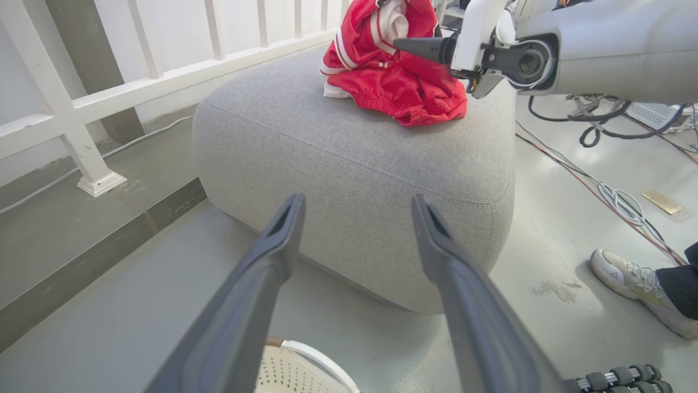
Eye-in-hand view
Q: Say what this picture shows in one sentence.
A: A robot arm reaches over a red garment with white stripes lying on a grey upholstered ottoman, seen from between the two fingers of another gripper.
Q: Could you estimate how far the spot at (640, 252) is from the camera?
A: 757 mm
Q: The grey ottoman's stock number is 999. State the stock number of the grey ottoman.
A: The grey ottoman's stock number is 999.
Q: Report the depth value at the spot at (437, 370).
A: 465 mm
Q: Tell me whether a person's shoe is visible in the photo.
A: Yes, on the right.
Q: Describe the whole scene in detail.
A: A rounded grey upholstered ottoman stands on a pale grey floor beside a white railing, with a bunched red garment with white stripes on top and another robot arm reaching over to it. Two dark gripper fingers extend in from the bottom of the view, with part of a light-coloured basket between them. On the right are cables on the floor and a person's foot in a light-coloured shoe.
